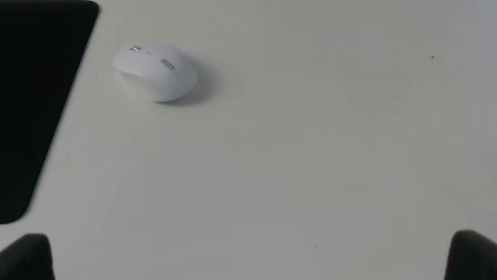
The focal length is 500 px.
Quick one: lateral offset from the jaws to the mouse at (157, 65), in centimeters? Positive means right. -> -6.6
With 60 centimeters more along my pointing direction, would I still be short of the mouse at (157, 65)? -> No
